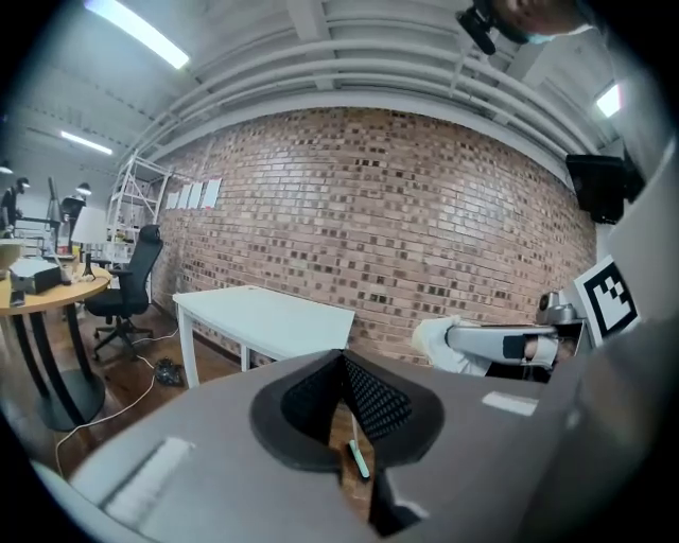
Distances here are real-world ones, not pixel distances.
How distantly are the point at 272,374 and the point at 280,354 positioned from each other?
0.446 meters

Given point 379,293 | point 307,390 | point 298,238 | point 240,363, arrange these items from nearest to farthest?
point 307,390 → point 379,293 → point 298,238 → point 240,363

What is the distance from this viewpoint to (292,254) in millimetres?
1087

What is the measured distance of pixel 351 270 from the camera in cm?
101.7

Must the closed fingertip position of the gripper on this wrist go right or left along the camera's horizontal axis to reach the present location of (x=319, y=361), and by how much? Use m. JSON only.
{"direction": "left", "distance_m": 0.019}

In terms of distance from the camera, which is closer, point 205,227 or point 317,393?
point 317,393

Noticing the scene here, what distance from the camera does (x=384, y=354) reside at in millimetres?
977

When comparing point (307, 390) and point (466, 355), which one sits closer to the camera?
point (307, 390)

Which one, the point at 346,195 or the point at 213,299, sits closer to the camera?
the point at 213,299

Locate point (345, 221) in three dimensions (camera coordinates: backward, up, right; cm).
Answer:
(-102.3, 32.6, 4.6)

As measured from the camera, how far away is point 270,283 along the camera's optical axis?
3.671ft

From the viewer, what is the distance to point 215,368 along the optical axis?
3.435ft

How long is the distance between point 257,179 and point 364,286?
47.70 inches

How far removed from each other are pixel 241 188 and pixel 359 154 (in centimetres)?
101.4

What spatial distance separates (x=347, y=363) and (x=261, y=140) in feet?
5.861

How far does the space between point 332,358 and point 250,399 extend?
0.056 meters

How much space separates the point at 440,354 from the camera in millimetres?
137

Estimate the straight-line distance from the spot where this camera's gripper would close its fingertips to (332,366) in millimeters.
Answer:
22

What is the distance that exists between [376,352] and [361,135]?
158.9 cm

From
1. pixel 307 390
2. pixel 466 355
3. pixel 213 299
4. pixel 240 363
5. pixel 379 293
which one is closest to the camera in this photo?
pixel 307 390

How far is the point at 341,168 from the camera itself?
102.7 centimetres

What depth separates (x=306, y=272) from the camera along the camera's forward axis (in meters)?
1.070

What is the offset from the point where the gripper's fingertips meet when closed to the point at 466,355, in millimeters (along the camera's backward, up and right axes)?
(-10, -30, 116)

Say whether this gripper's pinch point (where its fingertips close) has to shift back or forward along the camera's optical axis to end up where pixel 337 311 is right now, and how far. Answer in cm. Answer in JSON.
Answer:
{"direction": "forward", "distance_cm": 82.6}

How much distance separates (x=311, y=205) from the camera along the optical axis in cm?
106.3

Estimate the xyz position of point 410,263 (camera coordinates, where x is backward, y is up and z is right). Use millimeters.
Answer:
(-953, 45, 449)

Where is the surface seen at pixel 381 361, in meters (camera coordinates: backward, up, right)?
(-0.092, -0.058, 0.027)
